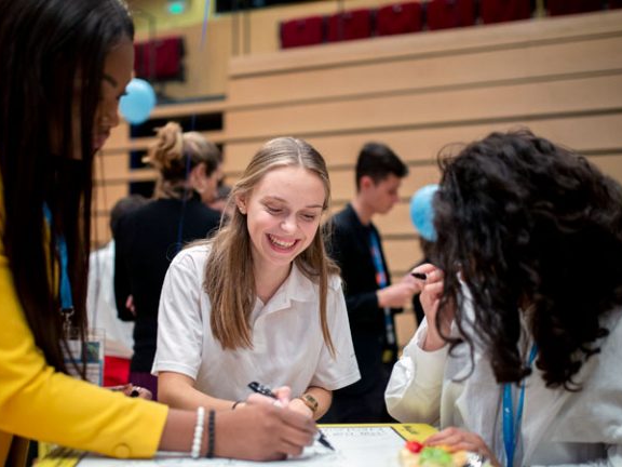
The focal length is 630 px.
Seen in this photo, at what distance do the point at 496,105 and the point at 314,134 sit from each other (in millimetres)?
1497

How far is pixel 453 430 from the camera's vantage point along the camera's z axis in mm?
1068

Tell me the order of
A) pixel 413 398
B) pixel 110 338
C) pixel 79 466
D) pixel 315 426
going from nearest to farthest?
pixel 79 466
pixel 315 426
pixel 413 398
pixel 110 338

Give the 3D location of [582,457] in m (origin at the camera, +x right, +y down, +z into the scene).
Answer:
(0.46, 0.38, 1.10)

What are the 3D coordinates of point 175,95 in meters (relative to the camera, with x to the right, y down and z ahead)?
(-1.50, -1.53, 6.87)

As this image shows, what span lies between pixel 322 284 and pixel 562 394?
59 centimetres

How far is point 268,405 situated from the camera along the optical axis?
946 millimetres

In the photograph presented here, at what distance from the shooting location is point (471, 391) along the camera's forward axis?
1177mm

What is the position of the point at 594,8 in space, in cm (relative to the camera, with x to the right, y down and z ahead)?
(228, -182, 521)

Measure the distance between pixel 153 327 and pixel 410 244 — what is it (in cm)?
344

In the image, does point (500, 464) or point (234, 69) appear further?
point (234, 69)

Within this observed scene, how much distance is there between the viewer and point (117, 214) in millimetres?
2924

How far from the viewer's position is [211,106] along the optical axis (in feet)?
18.9

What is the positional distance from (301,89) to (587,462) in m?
4.73

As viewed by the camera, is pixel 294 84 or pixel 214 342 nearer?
pixel 214 342

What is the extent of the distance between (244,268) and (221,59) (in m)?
5.64

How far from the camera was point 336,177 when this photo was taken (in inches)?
212

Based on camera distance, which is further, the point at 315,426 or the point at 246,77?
the point at 246,77

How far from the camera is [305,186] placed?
141cm

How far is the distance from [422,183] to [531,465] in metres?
4.15

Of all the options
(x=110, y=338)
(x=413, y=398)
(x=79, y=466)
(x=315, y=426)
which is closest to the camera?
(x=79, y=466)

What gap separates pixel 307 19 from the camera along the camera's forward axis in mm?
6284

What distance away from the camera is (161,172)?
227 centimetres
